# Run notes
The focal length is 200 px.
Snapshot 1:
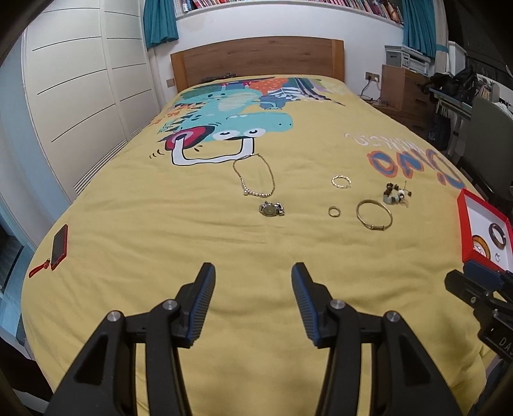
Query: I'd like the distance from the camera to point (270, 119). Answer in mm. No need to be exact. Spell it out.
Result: six hundred fifty-nine millimetres
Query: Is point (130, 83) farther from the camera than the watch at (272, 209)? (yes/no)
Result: yes
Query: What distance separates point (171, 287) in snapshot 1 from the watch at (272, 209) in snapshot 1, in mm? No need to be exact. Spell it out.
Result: one hundred ninety-eight millimetres
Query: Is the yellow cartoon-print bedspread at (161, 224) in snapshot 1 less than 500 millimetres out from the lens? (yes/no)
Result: yes
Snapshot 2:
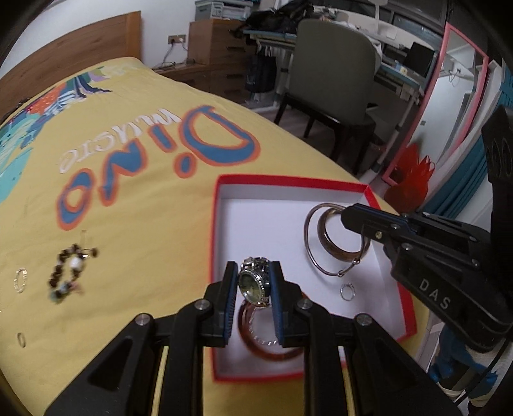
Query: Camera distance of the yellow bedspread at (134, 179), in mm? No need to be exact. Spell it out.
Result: two hundred thirty-four millimetres
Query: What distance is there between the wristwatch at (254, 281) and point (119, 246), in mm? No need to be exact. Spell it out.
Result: one hundred sixty-four millimetres
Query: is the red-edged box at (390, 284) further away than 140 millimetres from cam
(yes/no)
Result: yes
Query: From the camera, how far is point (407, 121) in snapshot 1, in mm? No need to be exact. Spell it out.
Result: one thousand two hundred twenty millimetres
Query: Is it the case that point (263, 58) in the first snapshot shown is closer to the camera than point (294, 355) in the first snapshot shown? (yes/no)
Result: no
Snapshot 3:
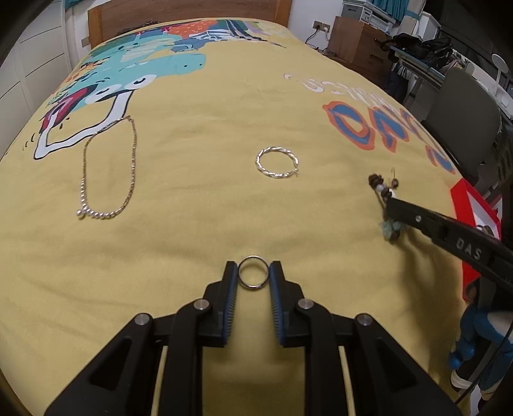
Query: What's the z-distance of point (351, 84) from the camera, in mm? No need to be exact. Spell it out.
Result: three hundred seventy-nine millimetres
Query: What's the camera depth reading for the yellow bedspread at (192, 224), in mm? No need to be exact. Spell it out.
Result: one hundred thirty-seven millimetres
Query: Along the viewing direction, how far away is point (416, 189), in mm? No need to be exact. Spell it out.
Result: one hundred eighty-nine millimetres
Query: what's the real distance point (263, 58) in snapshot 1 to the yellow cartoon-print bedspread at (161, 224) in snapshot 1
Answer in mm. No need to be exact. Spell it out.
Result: one thousand six hundred eighty-six millimetres
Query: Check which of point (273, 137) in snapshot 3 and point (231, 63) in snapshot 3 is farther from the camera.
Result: point (231, 63) in snapshot 3
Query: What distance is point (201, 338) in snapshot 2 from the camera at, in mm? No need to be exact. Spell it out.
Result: sixty-two millimetres
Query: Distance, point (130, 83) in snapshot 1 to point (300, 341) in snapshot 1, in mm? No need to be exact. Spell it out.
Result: one thousand eight hundred thirty-eight millimetres
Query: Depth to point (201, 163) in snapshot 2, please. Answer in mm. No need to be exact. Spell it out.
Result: two hundred sixty-seven millimetres
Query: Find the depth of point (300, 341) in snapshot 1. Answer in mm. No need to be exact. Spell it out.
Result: one hundred seventy-eight millimetres
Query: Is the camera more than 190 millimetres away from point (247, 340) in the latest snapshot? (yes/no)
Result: no
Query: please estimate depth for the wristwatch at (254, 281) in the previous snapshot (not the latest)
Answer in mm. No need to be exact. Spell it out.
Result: one hundred twelve millimetres
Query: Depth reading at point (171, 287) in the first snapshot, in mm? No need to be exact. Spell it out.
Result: two hundred forty-one millimetres
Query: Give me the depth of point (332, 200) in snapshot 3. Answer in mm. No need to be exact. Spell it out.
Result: one hundred fifty-nine millimetres
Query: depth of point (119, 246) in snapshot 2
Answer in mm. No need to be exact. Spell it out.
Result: one hundred seventy-nine millimetres
